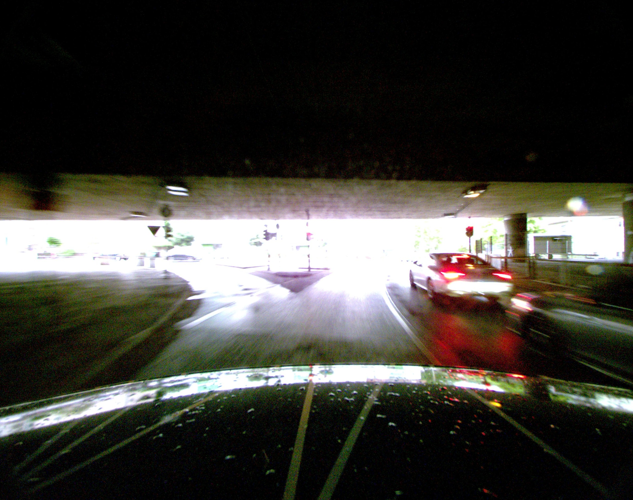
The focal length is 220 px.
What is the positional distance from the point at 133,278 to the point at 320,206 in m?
11.5

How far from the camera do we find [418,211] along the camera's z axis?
17.4 m

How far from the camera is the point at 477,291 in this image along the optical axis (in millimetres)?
5453

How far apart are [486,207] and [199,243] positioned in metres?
41.9

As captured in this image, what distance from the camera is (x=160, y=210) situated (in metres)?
12.2

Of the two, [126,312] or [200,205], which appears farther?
[200,205]

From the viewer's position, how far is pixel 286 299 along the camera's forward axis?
7.63m

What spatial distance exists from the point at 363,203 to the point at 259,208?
658cm

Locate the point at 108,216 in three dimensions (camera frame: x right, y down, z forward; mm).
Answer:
(-14585, -2501, 15503)

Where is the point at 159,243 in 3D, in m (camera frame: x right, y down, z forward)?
(-28.23, -1.67, 39.65)

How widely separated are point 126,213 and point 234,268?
792cm

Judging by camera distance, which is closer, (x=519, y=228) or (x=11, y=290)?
(x=11, y=290)

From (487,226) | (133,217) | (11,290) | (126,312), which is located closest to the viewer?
(126,312)

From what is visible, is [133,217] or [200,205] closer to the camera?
[200,205]

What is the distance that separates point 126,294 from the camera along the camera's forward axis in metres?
8.28

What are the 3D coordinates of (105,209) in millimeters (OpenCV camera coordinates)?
(-12731, -2576, 13362)

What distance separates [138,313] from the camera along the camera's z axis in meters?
5.94

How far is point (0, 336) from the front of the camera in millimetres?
4266

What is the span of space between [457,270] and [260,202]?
1011 centimetres

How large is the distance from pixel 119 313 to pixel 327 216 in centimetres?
1434

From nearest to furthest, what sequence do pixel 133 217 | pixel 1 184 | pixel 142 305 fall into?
pixel 142 305 → pixel 1 184 → pixel 133 217

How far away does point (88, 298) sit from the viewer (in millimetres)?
7481

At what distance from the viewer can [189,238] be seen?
124ft
